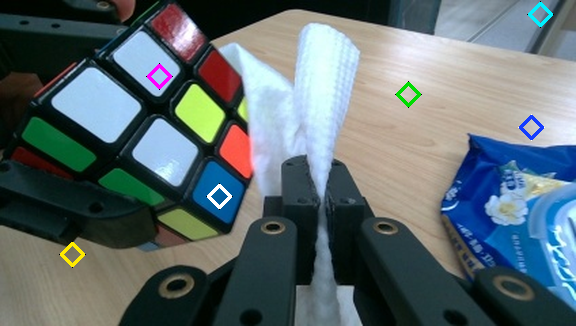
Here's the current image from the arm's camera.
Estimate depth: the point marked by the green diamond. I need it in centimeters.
34.2 centimetres
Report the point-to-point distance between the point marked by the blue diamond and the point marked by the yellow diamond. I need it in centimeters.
41.5 centimetres
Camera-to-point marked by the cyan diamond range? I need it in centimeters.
213.0 centimetres
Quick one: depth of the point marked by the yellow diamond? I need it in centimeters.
22.3 centimetres
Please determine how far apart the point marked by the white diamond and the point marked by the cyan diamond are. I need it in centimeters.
297.0 centimetres
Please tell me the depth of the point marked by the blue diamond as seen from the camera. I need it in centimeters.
28.1 centimetres
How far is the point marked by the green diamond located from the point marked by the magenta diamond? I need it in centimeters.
32.7 centimetres
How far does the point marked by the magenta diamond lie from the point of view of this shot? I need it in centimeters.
6.9 centimetres
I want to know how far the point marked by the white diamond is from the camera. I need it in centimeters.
7.7 centimetres
